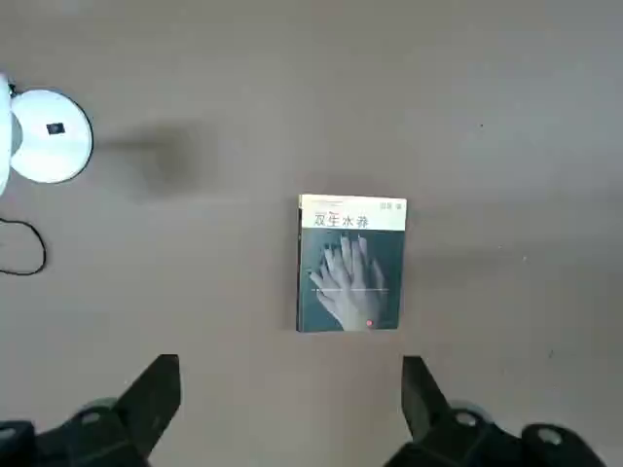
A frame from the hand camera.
### How much distance separates the camera from the spot at (606, 439)?
Approximately 25.4 inches

### Please tell me the depth of the spot at (257, 396) as seen from the camera.
Approximately 25.2 inches

### So how far away from us is the spot at (595, 370) in this picture?
Approximately 24.8 inches

### what depth is the spot at (263, 410) at
Approximately 25.3 inches

### From this vantage point, how far off is the spot at (537, 118)?
Approximately 22.7 inches

